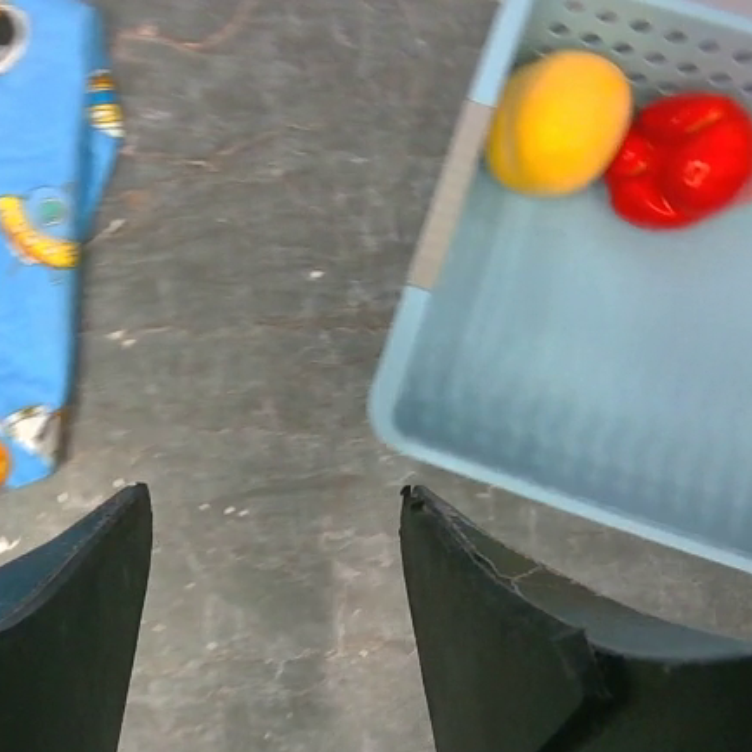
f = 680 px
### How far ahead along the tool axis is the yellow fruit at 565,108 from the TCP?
20.5 cm.

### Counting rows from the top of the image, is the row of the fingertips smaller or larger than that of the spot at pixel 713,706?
Smaller.

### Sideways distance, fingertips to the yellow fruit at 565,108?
Right: 12.5 cm.

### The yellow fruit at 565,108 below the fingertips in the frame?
No.

